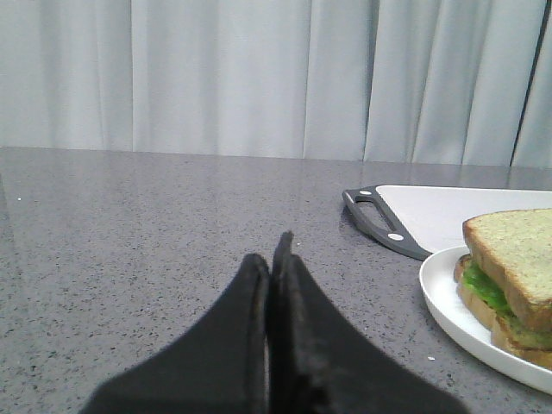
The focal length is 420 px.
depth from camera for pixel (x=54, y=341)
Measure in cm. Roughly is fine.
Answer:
27 cm
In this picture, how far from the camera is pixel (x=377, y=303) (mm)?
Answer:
323 mm
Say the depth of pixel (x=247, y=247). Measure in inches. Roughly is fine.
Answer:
16 in
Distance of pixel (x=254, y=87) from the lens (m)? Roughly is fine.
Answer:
0.75 m
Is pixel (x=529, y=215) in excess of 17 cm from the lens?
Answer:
yes
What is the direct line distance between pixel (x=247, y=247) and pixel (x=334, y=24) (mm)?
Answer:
470 mm
